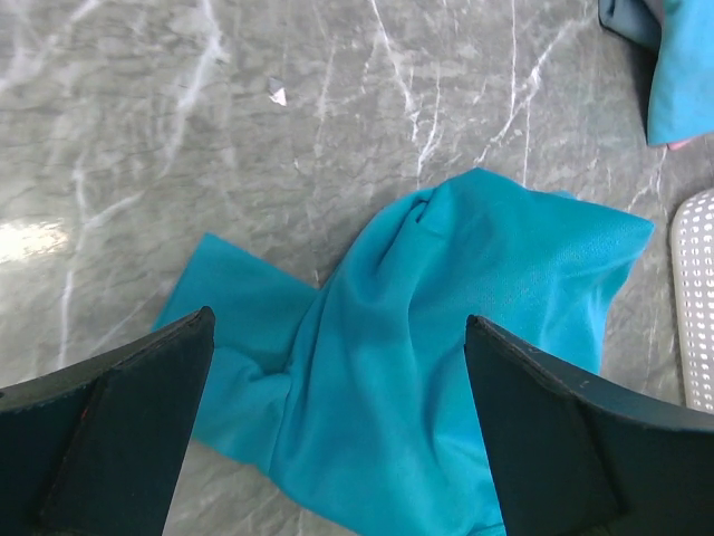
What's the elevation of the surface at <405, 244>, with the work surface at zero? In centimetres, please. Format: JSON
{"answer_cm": 3.7}
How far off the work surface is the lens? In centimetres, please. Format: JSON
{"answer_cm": 23.4}
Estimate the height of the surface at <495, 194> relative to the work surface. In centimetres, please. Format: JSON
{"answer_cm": 6.6}
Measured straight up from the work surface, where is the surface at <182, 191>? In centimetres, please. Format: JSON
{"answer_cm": 0.0}
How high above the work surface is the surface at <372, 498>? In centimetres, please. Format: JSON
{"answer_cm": 4.7}
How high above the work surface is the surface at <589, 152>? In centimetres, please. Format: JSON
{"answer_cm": 0.0}
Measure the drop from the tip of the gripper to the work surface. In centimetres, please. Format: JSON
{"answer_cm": 10.3}
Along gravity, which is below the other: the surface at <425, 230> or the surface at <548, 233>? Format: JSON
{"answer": "surface at <425, 230>"}
